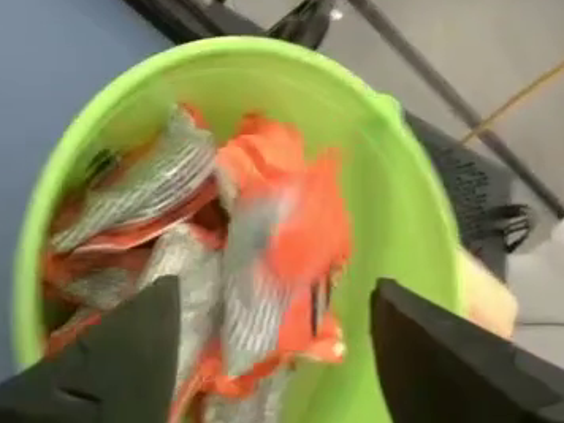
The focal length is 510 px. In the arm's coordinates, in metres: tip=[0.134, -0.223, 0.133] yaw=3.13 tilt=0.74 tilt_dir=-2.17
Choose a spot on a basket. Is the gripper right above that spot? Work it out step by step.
Basket: at (387, 221)
Spot straight below the gripper: (193, 304)
Offset right in the image: about 0.079 m
Offset up in the image: about 0.033 m
Image right, in the arm's axes = (cos(yaw), sin(yaw)) = (cos(3.13), sin(3.13)) = (-1.000, 0.012)
Image up, in the arm's axes = (-sin(yaw), cos(yaw)) = (-0.012, -1.000)
Move = offset right * image right + offset up * image up = 0.079 * (-1.000, 0.012) + 0.033 * (-0.012, -1.000) = (-0.079, -0.032) m
Goal = tip + move = (0.134, -0.223) + (-0.079, -0.032) = (0.055, -0.255) m
Distance to move = sqrt((-0.079)^2 + (-0.032)^2) = 0.085 m
Lined up (within 0.02 m)? 0.085 >= 0.02, so no
